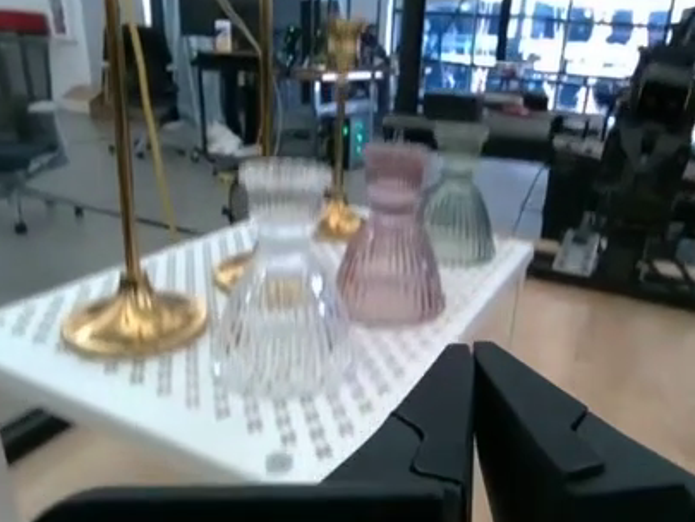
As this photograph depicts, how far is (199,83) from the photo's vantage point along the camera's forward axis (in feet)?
16.05

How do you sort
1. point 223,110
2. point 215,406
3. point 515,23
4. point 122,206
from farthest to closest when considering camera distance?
point 223,110, point 515,23, point 122,206, point 215,406

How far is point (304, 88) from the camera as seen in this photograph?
517.2 centimetres

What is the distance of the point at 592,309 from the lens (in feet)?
2.12

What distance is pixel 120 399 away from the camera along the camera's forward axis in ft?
0.78

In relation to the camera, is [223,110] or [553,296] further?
[223,110]

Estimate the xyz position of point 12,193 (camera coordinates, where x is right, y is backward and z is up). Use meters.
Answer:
(-1.943, -3.488, 0.396)

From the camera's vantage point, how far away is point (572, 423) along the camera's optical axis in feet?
0.22

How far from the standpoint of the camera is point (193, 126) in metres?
5.27

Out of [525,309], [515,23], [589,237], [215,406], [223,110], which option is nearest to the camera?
[215,406]

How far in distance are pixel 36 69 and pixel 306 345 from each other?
3.99 metres

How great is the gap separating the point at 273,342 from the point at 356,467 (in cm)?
18.3

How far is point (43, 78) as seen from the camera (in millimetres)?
3589

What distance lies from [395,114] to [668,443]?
0.88 m

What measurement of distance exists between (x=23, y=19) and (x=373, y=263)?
5.84 metres

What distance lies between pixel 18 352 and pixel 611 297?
63.8 centimetres

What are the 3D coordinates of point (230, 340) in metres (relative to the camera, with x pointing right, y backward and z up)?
(-0.050, -0.250, -0.035)

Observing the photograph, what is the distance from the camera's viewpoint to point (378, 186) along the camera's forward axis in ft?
0.99

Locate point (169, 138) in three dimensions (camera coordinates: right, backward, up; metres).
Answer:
(-1.636, -5.385, 1.139)

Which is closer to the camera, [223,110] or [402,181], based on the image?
[402,181]

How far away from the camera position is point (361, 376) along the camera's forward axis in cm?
25.6

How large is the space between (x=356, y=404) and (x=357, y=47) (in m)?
0.27

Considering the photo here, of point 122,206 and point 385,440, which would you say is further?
point 122,206
